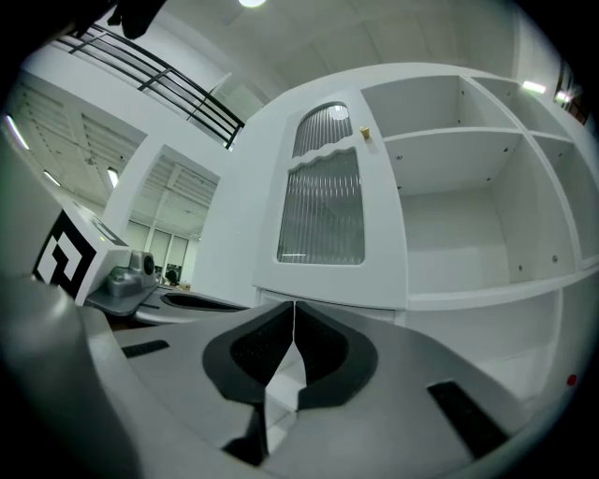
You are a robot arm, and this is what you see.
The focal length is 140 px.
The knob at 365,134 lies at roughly 23.9 centimetres from the camera.
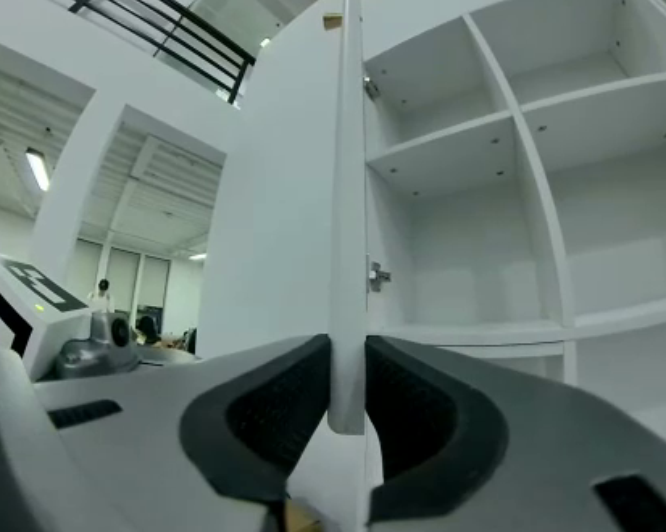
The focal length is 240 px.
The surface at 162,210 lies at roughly 302.2 centimetres from the camera.
